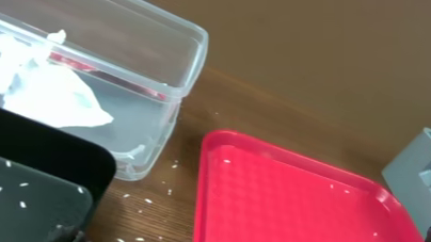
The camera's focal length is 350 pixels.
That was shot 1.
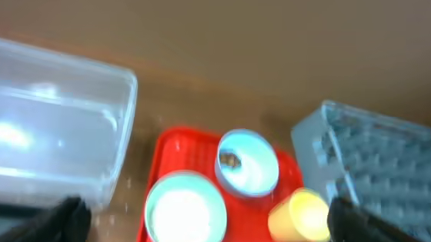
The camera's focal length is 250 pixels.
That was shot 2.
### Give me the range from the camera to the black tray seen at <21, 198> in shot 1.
27.6 centimeters

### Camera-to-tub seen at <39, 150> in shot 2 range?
36.6 centimeters

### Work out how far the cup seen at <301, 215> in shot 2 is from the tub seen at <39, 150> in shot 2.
40.8 centimeters

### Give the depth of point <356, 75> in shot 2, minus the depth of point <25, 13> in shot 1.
17.2 centimeters

